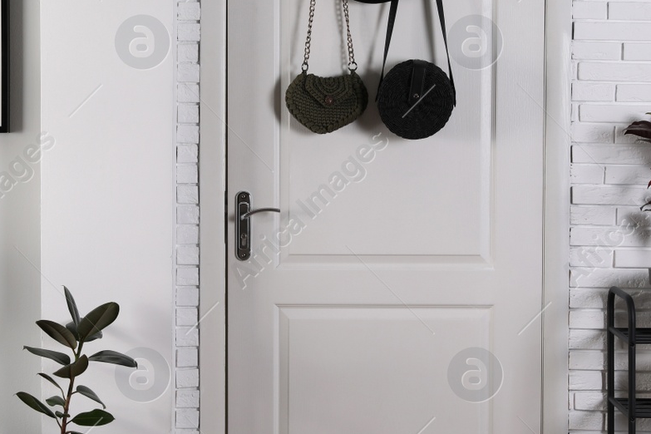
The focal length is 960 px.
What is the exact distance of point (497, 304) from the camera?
2912mm

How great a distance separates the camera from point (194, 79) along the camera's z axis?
2850mm

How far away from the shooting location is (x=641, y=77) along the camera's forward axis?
2.89 m

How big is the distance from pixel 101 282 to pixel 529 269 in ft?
4.15

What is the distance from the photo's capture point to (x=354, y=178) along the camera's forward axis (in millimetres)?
2888

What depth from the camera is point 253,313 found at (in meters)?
2.89

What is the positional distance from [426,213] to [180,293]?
77 centimetres

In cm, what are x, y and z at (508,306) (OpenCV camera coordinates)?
(55, 27, 291)

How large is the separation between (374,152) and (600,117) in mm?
683

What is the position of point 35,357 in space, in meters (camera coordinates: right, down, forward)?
(-0.88, 0.42, 2.91)

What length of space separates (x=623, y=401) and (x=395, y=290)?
732mm

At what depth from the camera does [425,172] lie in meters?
2.89

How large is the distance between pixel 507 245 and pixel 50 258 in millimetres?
1344

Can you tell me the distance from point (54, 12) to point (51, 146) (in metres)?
0.38

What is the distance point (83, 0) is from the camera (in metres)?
2.74

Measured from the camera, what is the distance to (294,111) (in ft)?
9.22

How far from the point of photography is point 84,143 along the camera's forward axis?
275 cm

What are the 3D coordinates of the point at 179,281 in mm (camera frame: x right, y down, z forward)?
(-438, 193, 2879)
